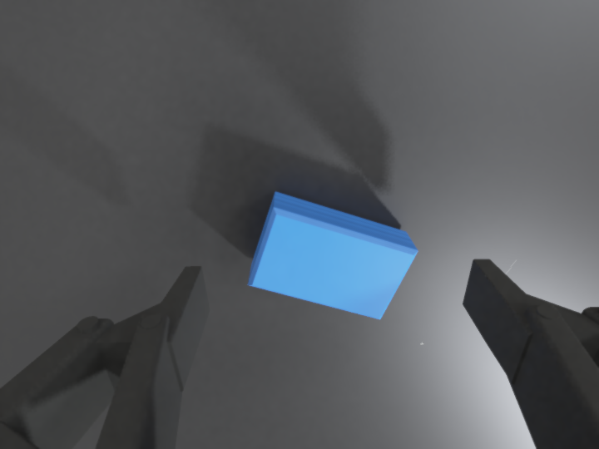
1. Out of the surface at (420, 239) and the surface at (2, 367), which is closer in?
Pretty sure it's the surface at (420, 239).
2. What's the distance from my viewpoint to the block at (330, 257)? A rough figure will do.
It's about 12 cm away.
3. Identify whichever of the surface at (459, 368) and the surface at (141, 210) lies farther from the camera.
The surface at (459, 368) is further.
